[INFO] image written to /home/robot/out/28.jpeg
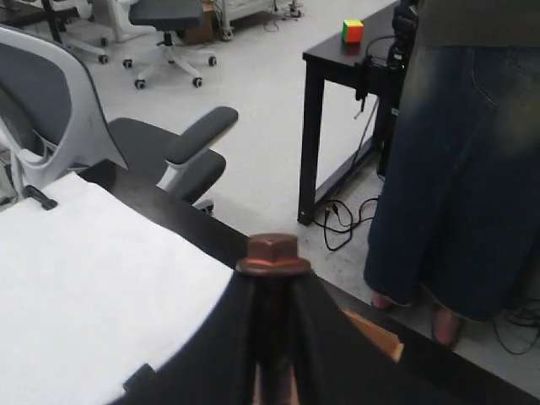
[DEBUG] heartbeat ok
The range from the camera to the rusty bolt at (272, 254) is 10.9 centimeters.
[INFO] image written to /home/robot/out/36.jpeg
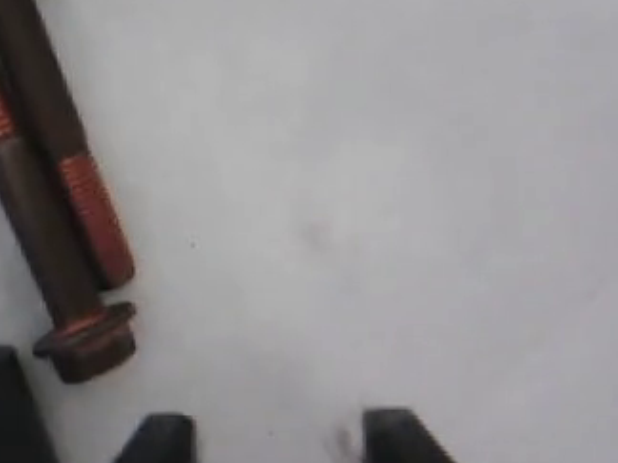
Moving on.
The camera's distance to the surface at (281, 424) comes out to 20.6 centimeters.
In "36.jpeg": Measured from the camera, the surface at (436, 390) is 22.4 centimeters away.
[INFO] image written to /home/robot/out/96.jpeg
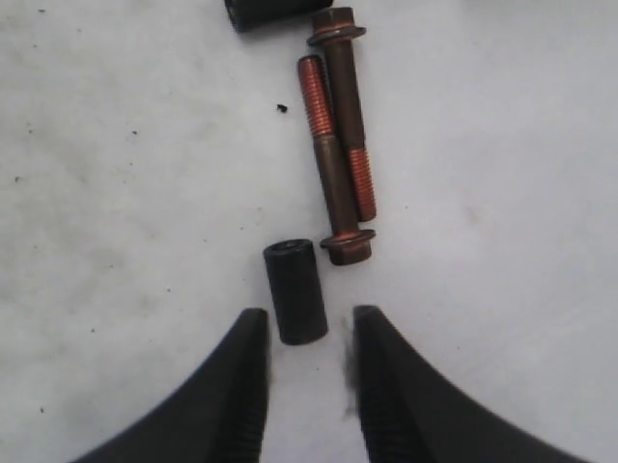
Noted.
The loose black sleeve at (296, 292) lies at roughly 16.2 centimeters from the camera.
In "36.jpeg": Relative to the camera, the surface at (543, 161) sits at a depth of 23.5 centimeters.
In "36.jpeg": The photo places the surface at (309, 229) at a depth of 20.6 centimeters.
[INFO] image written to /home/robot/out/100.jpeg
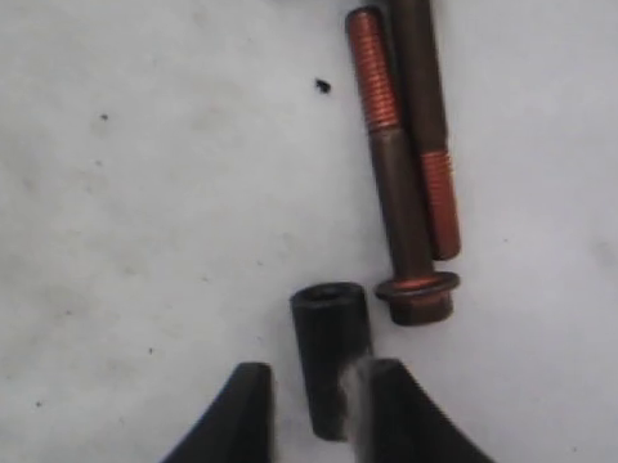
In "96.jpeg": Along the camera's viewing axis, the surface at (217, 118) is 16.4 centimeters out.
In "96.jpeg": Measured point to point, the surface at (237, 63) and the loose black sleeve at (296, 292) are 8.2 centimeters apart.
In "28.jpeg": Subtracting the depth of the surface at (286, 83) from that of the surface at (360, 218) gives -109.1 centimeters.
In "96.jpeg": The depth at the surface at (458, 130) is 18.7 centimeters.
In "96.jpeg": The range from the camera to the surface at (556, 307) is 20.7 centimeters.
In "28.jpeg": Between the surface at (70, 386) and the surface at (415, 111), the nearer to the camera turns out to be the surface at (70, 386).
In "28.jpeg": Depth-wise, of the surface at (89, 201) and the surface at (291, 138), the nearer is the surface at (89, 201).
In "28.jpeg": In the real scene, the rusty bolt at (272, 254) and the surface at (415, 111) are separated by 89.7 centimeters, point to point.
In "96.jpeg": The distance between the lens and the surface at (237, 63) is 16.4 centimeters.
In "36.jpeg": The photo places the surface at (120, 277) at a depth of 17.9 centimeters.
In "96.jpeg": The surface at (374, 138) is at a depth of 17.9 centimeters.
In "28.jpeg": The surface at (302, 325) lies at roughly 8.9 centimeters from the camera.
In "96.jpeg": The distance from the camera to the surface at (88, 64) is 15.3 centimeters.
